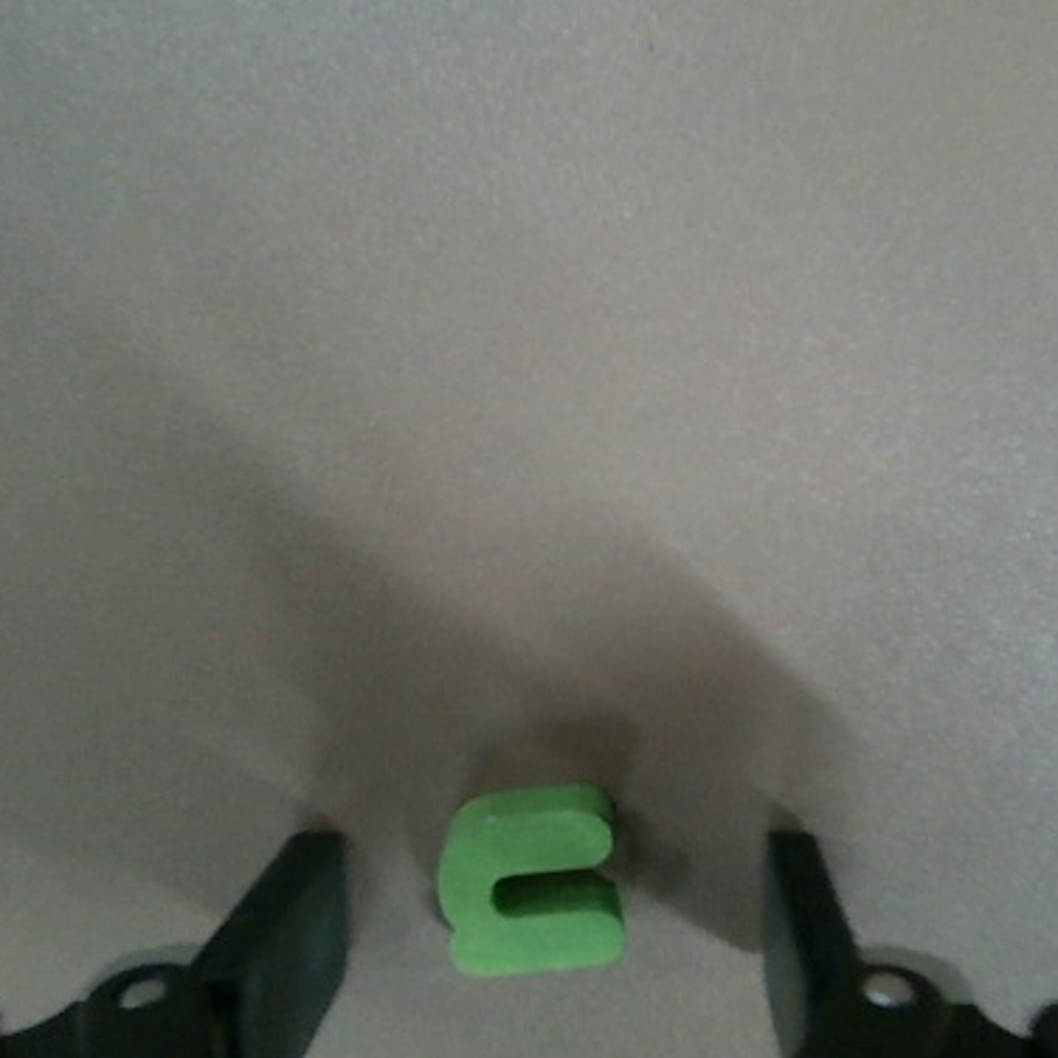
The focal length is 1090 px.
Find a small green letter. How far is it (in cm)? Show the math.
Location: (530, 904)
Edge pixels: (520, 792), (537, 971)
Apparent size = √((537 − 520)² + (971 − 792)²) = 180 px
Actual size ≈ 2.4 cm
Distance from the camera = focal length × actual size / apparent size = 1090 × 2.4 / 180 = 14.5 cm
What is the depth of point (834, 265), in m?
0.14
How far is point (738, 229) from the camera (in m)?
0.14
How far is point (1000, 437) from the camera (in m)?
0.14
